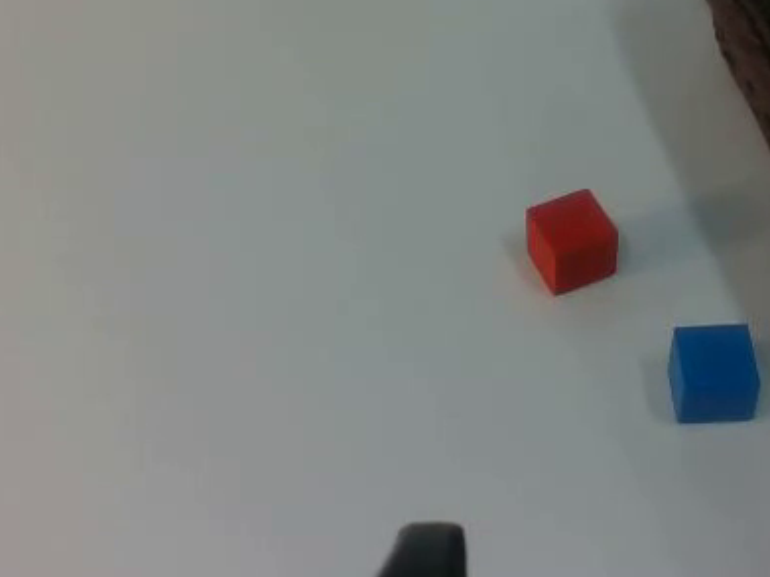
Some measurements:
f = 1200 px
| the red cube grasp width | 42 millimetres. |
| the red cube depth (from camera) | 495 millimetres. |
